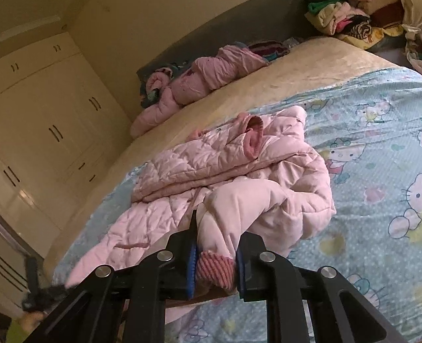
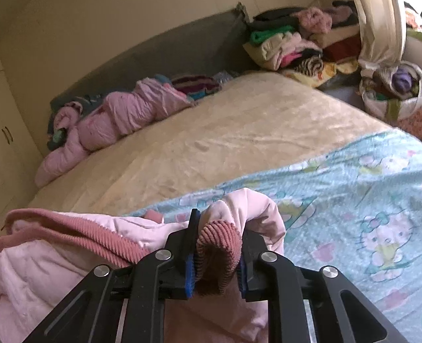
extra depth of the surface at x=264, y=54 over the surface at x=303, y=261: 37.3 inches.
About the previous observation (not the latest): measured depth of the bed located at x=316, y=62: 31.4 inches.
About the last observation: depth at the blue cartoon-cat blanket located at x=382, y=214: 8.5 inches.
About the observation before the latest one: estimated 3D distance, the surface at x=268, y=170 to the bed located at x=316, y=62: 31.5 inches.
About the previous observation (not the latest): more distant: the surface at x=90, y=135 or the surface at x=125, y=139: The surface at x=125, y=139.
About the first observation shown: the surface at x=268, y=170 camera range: 14.4 inches.
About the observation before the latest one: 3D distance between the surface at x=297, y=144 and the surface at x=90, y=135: 106.7 inches.
